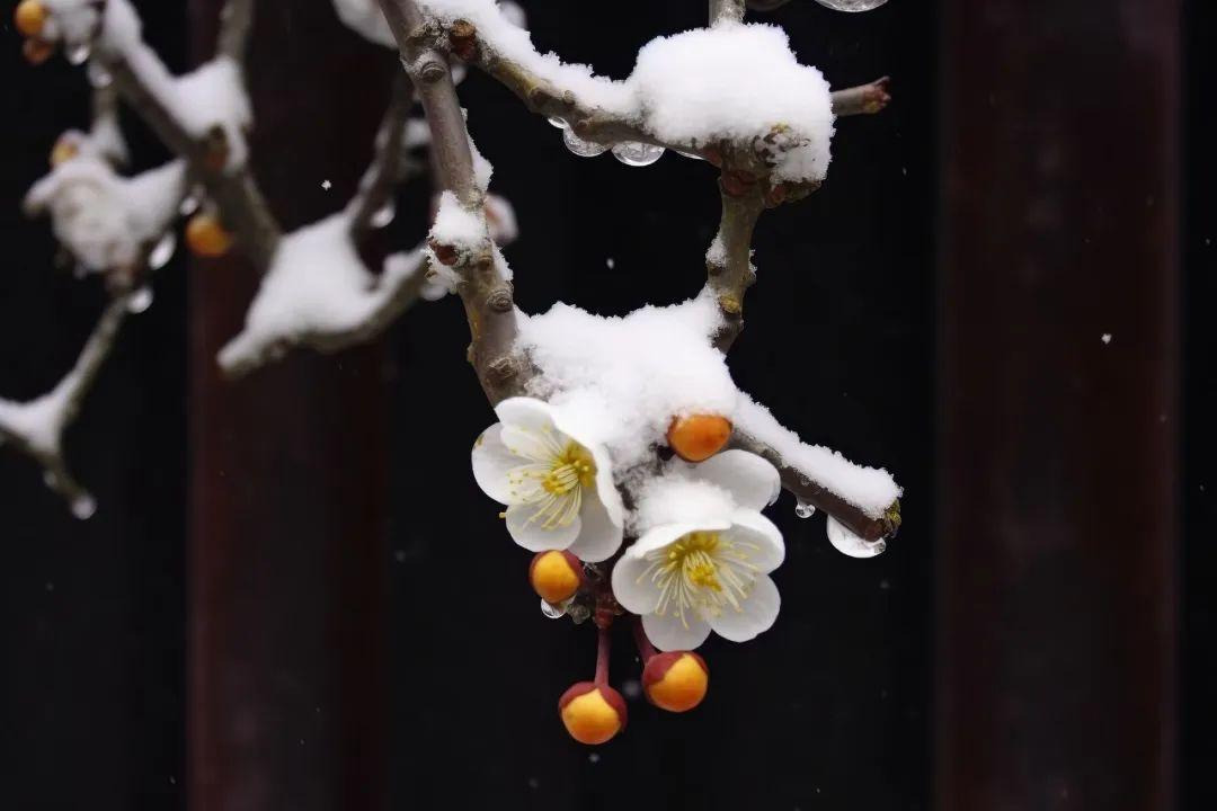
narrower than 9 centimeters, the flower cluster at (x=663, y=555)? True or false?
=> True
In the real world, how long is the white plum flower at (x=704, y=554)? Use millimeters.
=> About 25 millimeters.
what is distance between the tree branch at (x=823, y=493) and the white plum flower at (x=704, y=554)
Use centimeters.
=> About 1.6 centimeters.
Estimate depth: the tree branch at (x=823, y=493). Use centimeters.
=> It's roughly 22.3 centimeters from the lens.
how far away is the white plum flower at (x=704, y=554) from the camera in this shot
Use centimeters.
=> Roughly 22.0 centimeters from the viewpoint.
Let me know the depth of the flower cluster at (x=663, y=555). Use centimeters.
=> The depth is 21.4 centimeters.
